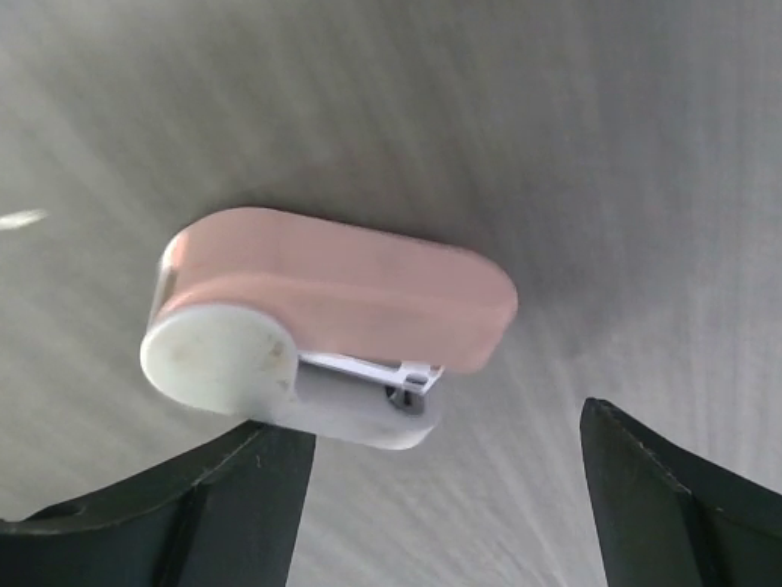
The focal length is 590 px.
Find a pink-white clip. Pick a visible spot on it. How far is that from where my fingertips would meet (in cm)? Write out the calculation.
Where the fingertips would meet: pixel (445, 405), depth: about 14.9 cm
Pink-white clip: pixel (326, 328), depth: about 10.9 cm
Ahead = object depth - fingertip depth = 10.9 - 14.9 = -4.0 cm
Right of the fingertips: about -2.1 cm
Down from the fingertips: about -1.9 cm
Distance = sqrt(ahead^2 + right^2 + down^2) = sqrt((-4.0)^2 + (-2.1)^2 + (-1.9)^2) = 4.9 cm
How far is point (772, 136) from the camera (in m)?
0.124
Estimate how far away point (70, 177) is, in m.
0.103
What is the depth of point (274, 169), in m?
0.109
